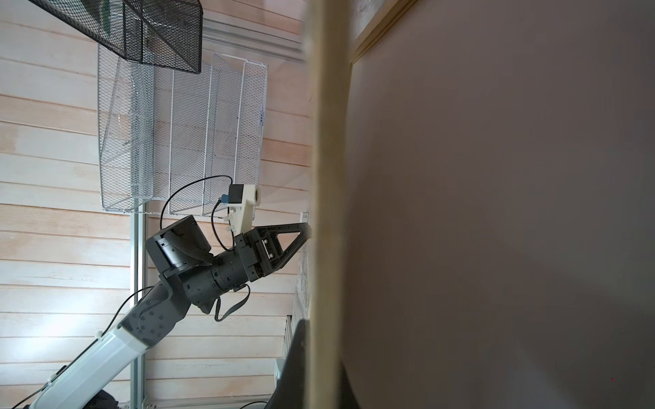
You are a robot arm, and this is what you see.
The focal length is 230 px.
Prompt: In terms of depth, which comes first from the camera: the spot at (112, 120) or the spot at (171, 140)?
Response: the spot at (112, 120)

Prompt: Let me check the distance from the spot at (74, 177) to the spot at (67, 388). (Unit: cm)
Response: 46.7 centimeters

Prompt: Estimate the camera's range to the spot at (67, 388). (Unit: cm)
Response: 32.6 centimeters

